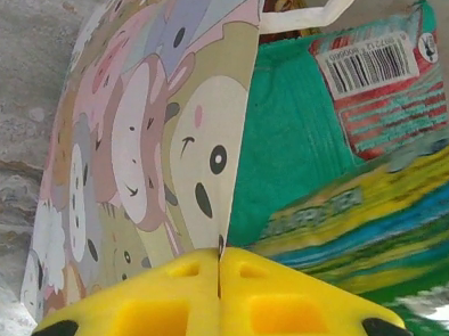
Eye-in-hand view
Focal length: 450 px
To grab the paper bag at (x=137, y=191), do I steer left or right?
left

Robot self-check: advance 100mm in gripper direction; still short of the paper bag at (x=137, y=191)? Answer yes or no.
no

